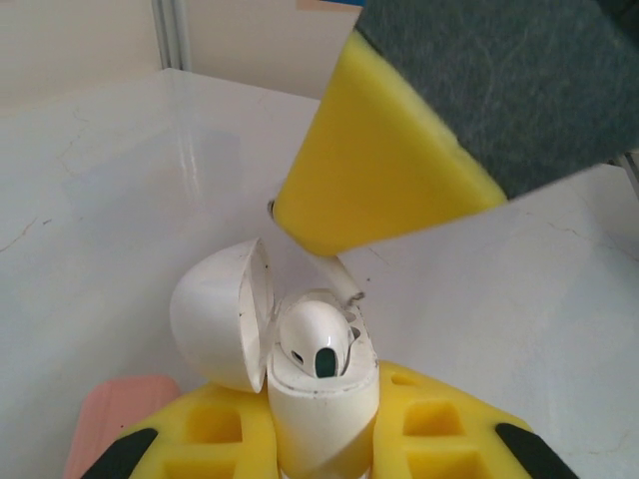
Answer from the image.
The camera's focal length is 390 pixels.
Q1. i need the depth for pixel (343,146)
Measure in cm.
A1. 6.5 cm from the camera.

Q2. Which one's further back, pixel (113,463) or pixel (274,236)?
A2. Pixel (274,236) is deeper.

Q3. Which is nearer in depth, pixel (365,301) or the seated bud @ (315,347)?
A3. Pretty sure it's the seated bud @ (315,347).

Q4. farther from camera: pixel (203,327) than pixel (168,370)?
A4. nope

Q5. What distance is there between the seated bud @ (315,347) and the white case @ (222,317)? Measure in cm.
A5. About 1.6 cm, straight-line.

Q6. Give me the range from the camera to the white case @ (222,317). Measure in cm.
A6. The white case @ (222,317) sits about 6.2 cm away.

